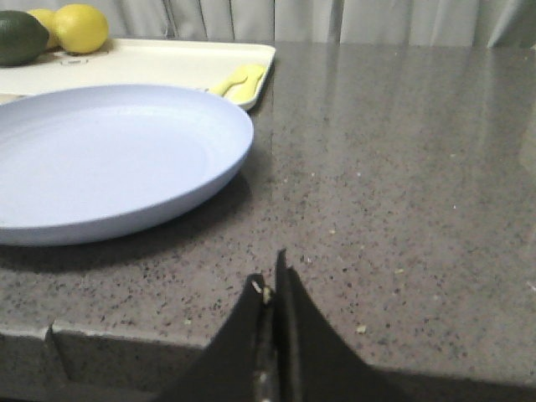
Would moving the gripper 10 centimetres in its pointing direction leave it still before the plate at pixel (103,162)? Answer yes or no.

Yes

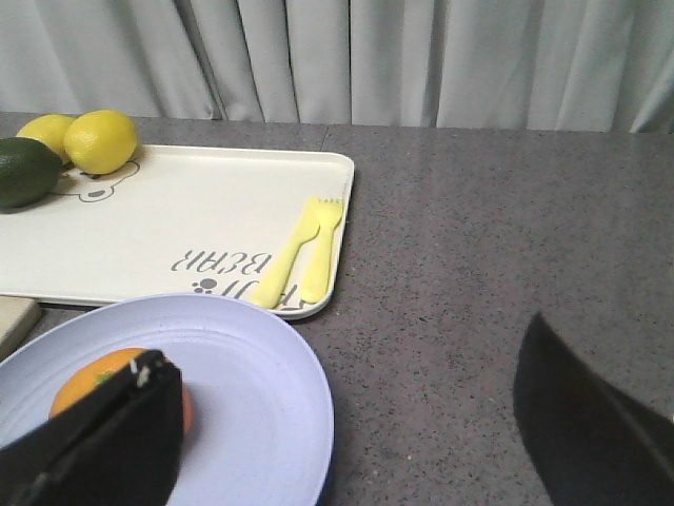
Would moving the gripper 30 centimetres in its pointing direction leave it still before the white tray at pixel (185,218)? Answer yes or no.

Yes

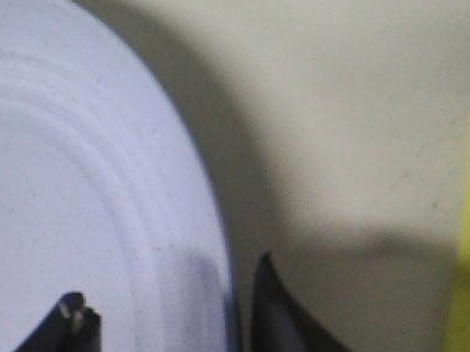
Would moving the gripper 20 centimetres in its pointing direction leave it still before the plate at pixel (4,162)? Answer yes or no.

No

